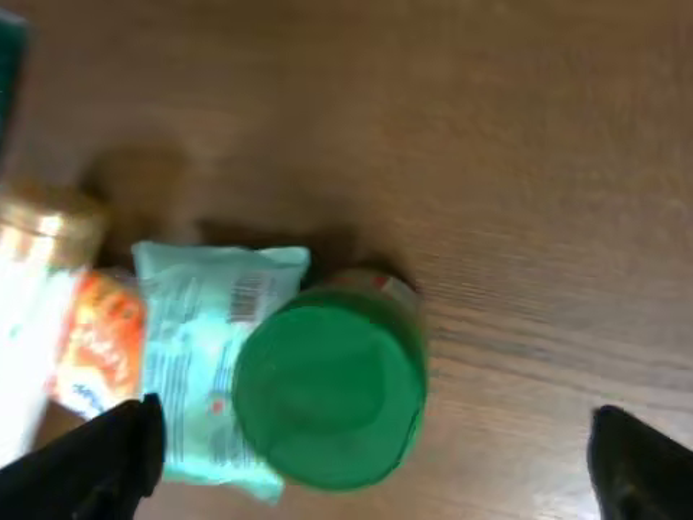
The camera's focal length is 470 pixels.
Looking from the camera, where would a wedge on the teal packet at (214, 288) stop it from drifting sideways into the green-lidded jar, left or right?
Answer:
right
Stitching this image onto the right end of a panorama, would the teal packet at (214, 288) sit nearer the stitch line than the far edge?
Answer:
yes
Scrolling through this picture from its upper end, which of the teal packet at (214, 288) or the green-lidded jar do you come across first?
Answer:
the teal packet
